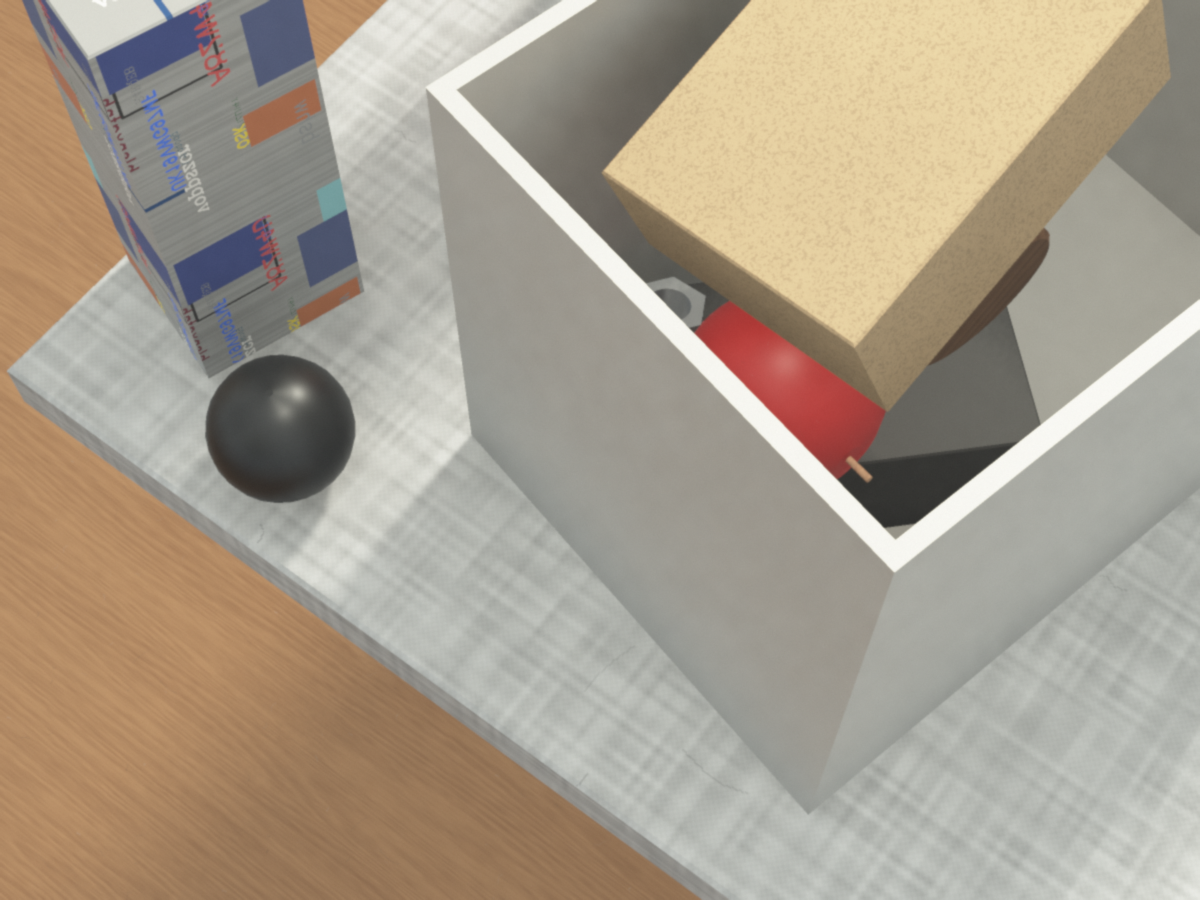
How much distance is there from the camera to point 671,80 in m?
0.63

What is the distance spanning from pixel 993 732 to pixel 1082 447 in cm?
19.6

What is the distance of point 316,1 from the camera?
1814mm

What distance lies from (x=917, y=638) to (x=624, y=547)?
5.22 inches

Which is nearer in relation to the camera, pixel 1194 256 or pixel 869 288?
pixel 869 288

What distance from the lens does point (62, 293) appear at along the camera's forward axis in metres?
1.66

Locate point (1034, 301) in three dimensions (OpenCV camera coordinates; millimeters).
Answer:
(179, -61, 767)

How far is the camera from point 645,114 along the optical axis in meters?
0.63

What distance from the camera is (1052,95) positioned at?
1.703 ft

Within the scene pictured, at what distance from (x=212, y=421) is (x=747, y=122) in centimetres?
25.2

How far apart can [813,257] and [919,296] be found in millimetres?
32

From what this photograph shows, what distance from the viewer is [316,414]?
0.69m

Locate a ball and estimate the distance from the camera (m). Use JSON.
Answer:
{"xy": [280, 428], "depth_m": 0.683}

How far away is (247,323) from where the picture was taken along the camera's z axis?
0.74 metres

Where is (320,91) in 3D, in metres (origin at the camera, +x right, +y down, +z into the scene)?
(-0.098, -0.126, 0.654)

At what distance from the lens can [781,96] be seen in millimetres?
549

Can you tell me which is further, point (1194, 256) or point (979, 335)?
point (1194, 256)

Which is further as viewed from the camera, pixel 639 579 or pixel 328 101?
pixel 328 101
